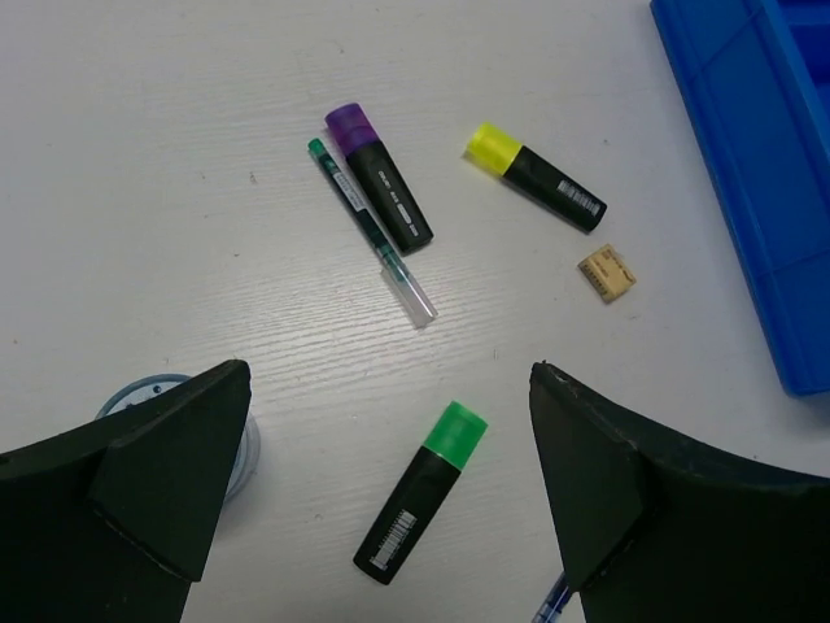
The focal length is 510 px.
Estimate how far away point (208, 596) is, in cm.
26.6
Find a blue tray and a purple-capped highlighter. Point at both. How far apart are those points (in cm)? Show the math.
Blue tray: pixel (750, 59), depth: about 33.8 cm
Purple-capped highlighter: pixel (370, 162), depth: about 32.5 cm
Difference across the image: about 26.5 cm
Depth difference = 33.8 - 32.5 = 1.3 cm
Straight-line distance = sqrt(difference across the image^2 + depth difference^2) = sqrt(26.5^2 + 1.3^2) = 26.5 cm
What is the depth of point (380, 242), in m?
0.32
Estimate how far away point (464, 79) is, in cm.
37.2
